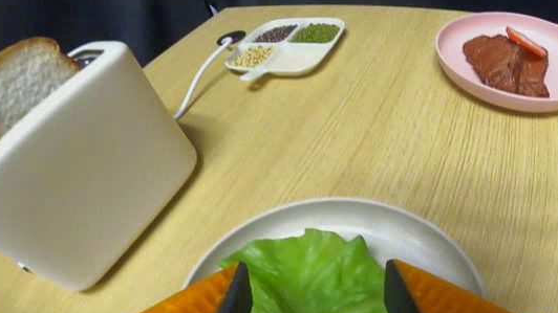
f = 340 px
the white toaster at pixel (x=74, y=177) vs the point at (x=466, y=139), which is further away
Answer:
That would be the point at (x=466, y=139).
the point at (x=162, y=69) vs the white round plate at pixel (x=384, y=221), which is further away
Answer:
That would be the point at (x=162, y=69).
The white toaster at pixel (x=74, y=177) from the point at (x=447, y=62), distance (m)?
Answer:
Around 0.373 m, point to point.
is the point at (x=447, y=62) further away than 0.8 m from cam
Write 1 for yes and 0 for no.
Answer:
0
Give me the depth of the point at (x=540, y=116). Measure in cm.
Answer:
I'd say 26.7 cm.
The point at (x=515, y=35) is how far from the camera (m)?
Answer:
It's about 0.296 m away.
